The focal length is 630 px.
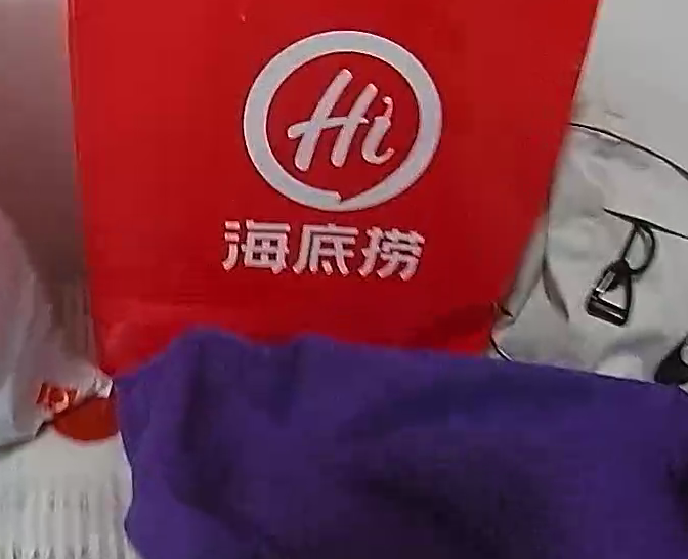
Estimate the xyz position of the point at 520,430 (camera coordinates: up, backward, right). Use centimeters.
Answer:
(-8.2, -34.7, 10.4)

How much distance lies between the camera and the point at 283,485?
0.28 m

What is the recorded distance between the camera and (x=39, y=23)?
0.30m

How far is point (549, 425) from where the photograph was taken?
0.35m

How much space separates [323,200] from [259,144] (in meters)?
0.04

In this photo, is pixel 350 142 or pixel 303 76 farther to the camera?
pixel 350 142

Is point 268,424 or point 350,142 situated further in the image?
point 268,424

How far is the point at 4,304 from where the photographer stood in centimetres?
25.3

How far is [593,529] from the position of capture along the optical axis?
0.31 metres

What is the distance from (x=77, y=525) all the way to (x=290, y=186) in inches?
7.15

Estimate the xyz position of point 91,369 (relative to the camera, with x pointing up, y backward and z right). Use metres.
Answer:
(-0.046, -0.322, -0.137)

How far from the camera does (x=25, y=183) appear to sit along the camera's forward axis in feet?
1.14

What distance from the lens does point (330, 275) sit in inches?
12.36

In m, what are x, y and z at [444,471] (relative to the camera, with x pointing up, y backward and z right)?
(-0.097, -0.314, 0.054)

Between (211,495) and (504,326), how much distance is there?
239 mm

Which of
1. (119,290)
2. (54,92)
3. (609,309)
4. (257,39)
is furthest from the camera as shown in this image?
(609,309)

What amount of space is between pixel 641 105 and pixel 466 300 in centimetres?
19.2

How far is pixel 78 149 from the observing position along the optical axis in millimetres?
252

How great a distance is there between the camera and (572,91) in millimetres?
282

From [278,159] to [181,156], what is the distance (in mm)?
42

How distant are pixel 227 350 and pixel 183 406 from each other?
41 mm

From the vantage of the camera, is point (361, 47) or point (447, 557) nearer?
point (361, 47)

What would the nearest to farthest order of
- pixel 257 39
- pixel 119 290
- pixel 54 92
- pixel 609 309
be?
pixel 257 39 < pixel 119 290 < pixel 54 92 < pixel 609 309
